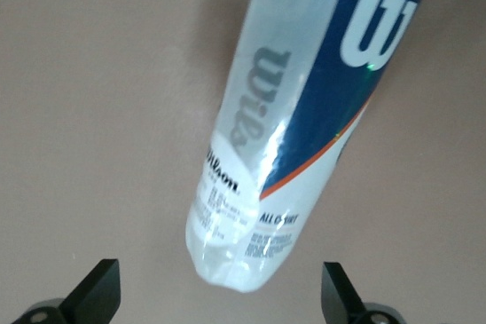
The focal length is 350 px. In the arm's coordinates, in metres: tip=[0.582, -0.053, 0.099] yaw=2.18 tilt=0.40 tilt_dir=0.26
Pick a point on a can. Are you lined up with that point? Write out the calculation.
Can: at (335, 0)
Spot straight below the gripper: (233, 231)
Error right in the image ~ 0.045 m
Error up in the image ~ 0.121 m
Image right, in the arm's axes = (cos(yaw), sin(yaw)) = (cos(2.18), sin(2.18)) = (-0.572, 0.820)
Image up, in the arm's axes = (-sin(yaw), cos(yaw)) = (-0.820, -0.572)
Move = error right * image right + error up * image up = 0.045 * (-0.572, 0.820) + 0.121 * (-0.820, -0.572) = (-0.125, -0.032) m
Goal = tip + move = (0.582, -0.053) + (-0.125, -0.032) = (0.457, -0.085) m
Length of the move = sqrt((-0.125)**2 + (-0.032)**2) = 0.129 m
Lined up (within 0.02 m)? 0.129 >= 0.02, so no
